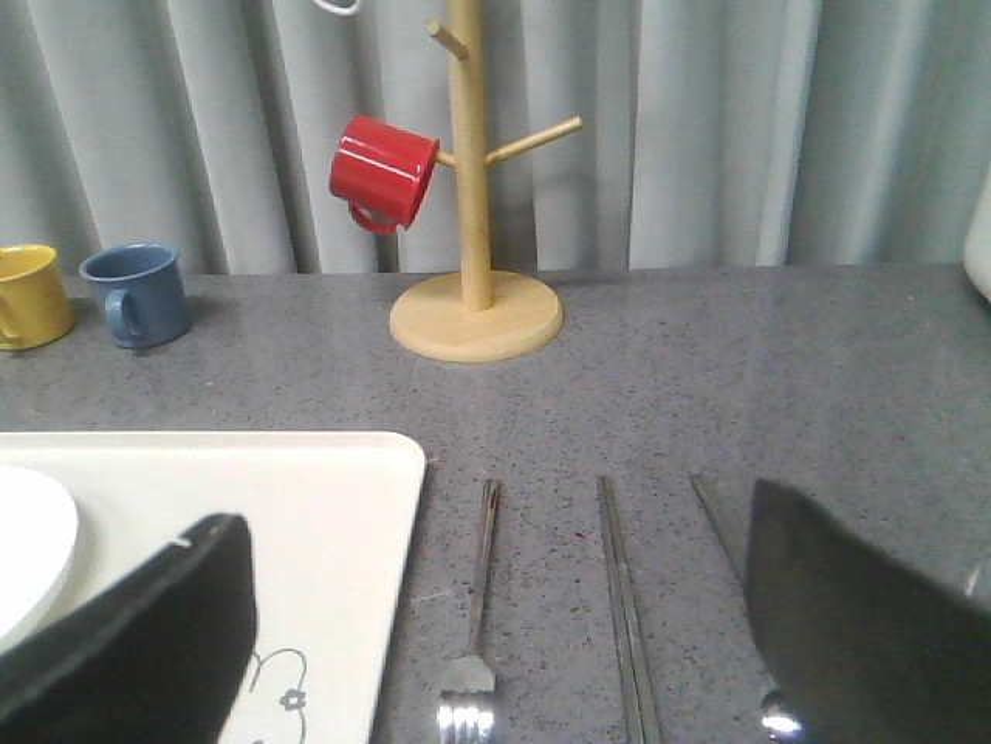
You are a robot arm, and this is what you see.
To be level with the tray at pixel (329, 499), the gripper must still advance 31 centimeters.
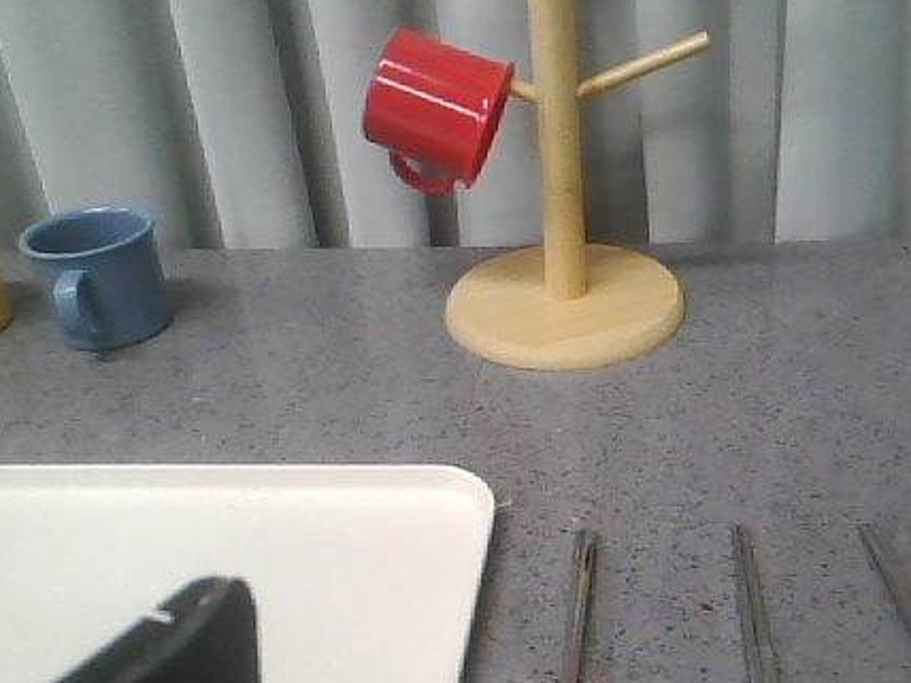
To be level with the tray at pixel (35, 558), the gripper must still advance 31 centimeters.
